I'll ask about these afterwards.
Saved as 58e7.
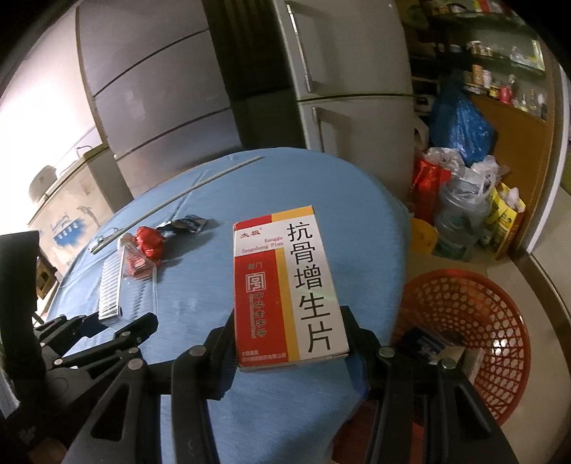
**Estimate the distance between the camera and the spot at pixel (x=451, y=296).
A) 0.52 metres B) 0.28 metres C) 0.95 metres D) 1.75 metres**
B

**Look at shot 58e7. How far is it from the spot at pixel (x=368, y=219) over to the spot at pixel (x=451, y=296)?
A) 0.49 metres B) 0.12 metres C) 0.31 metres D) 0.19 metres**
D

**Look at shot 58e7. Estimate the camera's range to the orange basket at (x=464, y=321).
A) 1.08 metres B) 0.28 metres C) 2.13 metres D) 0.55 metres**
B

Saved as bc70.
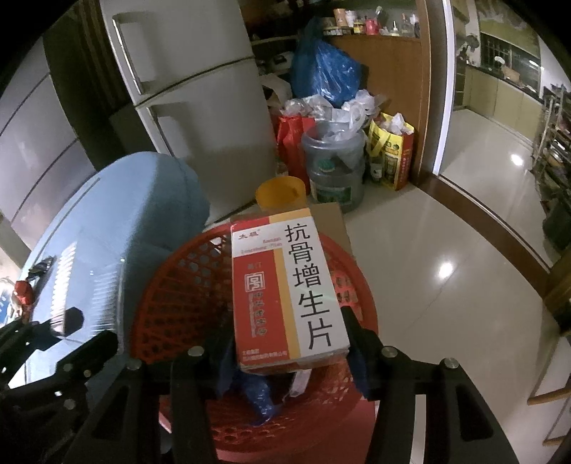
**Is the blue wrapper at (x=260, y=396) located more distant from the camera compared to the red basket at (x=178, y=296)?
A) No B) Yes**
A

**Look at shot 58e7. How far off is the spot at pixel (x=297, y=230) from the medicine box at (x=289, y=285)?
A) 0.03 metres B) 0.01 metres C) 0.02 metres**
A

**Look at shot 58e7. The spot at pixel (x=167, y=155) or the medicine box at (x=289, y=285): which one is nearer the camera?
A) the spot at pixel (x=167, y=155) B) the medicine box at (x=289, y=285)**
B

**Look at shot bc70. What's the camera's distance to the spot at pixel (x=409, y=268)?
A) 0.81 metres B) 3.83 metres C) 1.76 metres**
A

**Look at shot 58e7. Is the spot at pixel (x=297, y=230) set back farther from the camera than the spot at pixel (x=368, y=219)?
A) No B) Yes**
A

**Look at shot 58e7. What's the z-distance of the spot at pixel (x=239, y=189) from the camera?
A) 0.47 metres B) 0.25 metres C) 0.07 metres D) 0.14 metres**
A

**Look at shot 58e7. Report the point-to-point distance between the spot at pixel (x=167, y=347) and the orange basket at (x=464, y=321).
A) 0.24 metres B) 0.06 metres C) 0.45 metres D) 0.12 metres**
C

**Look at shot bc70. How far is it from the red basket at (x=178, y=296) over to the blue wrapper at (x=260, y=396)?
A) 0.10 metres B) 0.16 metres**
B

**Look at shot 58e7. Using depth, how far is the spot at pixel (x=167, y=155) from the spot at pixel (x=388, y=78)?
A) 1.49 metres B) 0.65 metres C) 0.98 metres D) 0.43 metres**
C

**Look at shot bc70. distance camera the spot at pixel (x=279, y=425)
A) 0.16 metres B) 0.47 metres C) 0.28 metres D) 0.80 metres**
A

